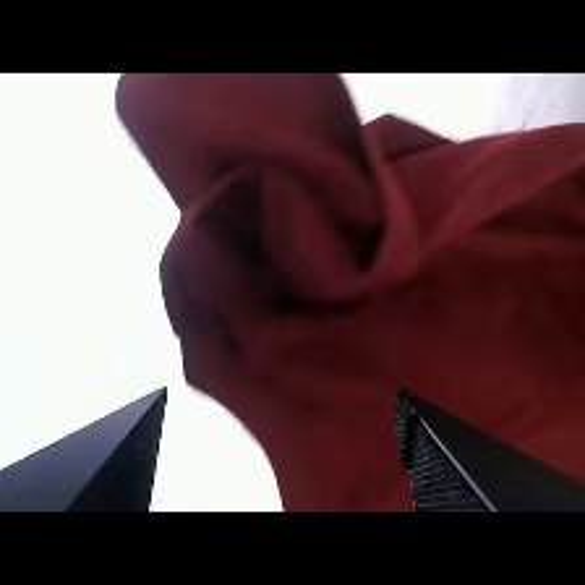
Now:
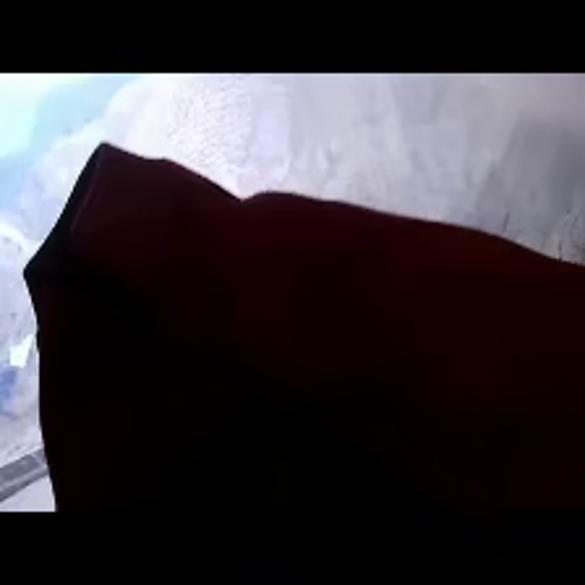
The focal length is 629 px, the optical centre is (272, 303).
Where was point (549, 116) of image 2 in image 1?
out of view
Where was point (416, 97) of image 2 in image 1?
out of view
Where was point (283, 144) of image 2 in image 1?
out of view
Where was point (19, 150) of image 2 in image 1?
out of view
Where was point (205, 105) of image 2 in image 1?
out of view
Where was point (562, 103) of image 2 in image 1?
out of view
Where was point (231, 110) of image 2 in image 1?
out of view
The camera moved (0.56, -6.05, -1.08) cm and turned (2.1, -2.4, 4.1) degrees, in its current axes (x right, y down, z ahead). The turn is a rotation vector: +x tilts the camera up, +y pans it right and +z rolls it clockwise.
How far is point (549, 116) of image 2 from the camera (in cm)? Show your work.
Match in image 1: out of view, so can't triangulate
Depth ≈ 35.9 cm
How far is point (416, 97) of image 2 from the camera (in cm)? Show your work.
Match in image 1: out of view, so can't triangulate
Depth ≈ 32.5 cm
